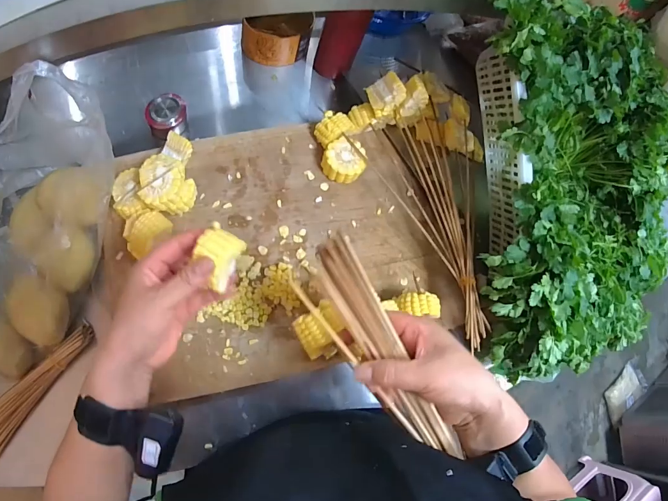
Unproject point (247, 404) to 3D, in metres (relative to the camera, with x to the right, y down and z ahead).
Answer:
(-0.111, 0.200, 0.477)

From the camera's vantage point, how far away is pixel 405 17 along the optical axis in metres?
0.689

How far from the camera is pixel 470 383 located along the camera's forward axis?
273 mm

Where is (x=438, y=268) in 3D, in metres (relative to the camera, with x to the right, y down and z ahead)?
(0.148, 0.026, 0.547)

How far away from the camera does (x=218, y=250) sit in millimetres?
312

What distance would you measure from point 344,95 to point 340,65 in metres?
0.058

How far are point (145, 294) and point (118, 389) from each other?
83 mm

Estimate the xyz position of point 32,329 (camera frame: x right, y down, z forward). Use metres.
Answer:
(-0.367, 0.099, 0.371)

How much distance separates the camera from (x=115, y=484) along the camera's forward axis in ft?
0.848

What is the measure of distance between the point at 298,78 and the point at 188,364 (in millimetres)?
492

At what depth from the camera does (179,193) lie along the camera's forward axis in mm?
439

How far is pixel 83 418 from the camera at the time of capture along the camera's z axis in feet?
0.839

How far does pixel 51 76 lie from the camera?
254 millimetres

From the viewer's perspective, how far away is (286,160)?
53.3 cm

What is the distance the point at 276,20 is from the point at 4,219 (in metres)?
0.533

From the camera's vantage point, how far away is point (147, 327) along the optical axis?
0.933ft
